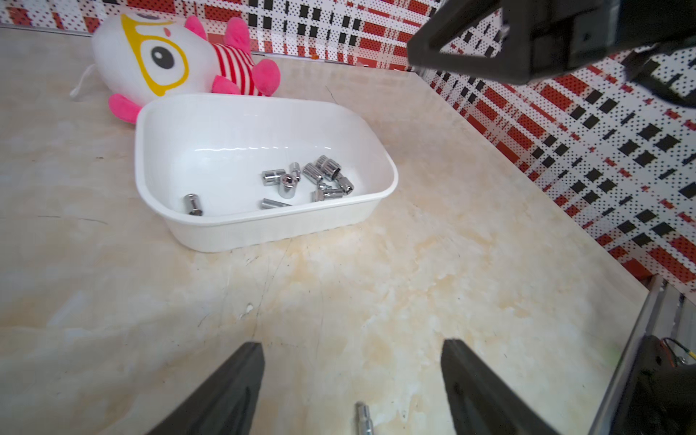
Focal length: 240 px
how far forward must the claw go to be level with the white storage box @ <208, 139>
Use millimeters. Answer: 235
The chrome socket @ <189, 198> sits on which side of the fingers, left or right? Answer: left
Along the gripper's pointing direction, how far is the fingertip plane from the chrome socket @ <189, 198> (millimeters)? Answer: 161
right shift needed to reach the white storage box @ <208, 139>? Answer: nope
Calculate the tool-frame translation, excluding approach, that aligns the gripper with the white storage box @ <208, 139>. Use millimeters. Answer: left 169, then up 32
